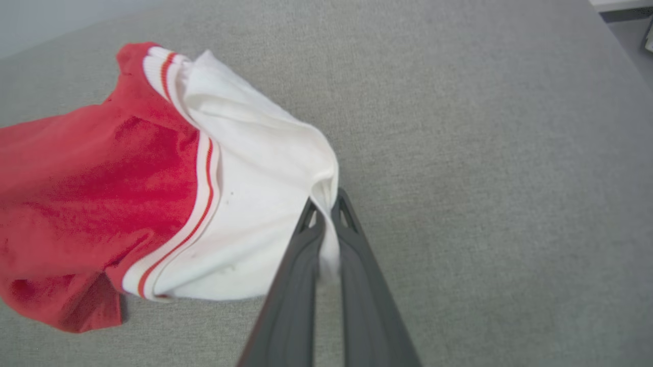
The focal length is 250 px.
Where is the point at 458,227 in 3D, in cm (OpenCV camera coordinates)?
(8.6, 3.0, 15.9)

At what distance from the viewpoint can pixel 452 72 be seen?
0.193m

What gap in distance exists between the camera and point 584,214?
0.151m

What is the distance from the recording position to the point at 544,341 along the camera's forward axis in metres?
0.137

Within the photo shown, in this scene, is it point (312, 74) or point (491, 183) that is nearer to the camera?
point (491, 183)

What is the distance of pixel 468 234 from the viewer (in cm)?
15.7

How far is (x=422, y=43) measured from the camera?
0.206 meters

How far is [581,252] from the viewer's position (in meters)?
0.146

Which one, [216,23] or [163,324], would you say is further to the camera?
[216,23]

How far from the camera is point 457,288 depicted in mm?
150

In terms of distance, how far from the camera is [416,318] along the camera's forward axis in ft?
0.488

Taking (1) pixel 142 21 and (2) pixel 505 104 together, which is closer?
(2) pixel 505 104

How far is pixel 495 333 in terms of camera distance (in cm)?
14.2

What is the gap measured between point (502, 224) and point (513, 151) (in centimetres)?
5.2

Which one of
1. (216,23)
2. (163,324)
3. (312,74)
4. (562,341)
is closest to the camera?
(562,341)

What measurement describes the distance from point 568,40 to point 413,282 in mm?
236

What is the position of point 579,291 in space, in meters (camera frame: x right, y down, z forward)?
(0.154, 0.067, 0.141)

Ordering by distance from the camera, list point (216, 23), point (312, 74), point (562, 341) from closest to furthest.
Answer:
1. point (562, 341)
2. point (312, 74)
3. point (216, 23)

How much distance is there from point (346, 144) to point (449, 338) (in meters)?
0.140

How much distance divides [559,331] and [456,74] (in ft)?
0.604

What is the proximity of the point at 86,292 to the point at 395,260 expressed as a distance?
20.2cm

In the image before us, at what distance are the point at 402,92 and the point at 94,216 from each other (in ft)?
0.731

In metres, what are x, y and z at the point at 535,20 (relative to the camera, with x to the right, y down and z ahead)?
(0.183, -0.139, 0.203)
